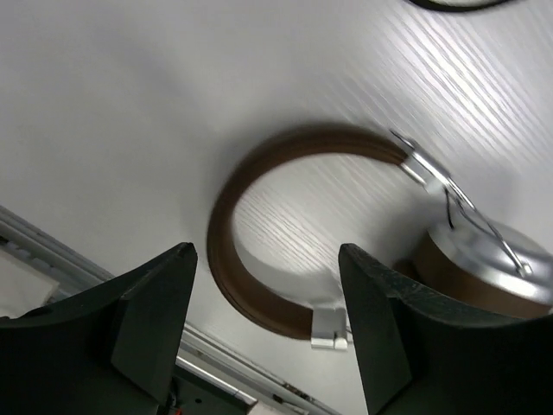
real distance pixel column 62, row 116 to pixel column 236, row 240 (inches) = 5.4
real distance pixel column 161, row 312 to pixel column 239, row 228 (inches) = 5.3
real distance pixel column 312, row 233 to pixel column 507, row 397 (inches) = 7.8
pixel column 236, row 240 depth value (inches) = 9.7
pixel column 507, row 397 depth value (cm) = 4.5
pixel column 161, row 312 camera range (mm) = 108
